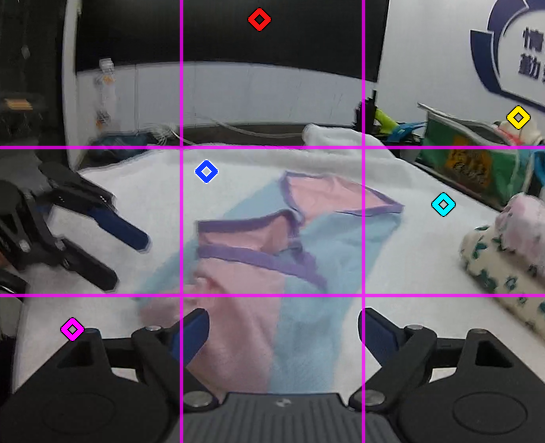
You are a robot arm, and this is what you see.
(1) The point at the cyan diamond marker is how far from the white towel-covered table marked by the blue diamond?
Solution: 40.6 centimetres
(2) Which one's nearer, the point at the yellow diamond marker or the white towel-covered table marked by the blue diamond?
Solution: the white towel-covered table marked by the blue diamond
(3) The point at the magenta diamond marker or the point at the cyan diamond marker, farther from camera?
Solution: the point at the cyan diamond marker
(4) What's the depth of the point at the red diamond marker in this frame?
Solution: 174.1 centimetres
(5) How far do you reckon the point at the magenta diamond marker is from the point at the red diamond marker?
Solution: 218.2 centimetres
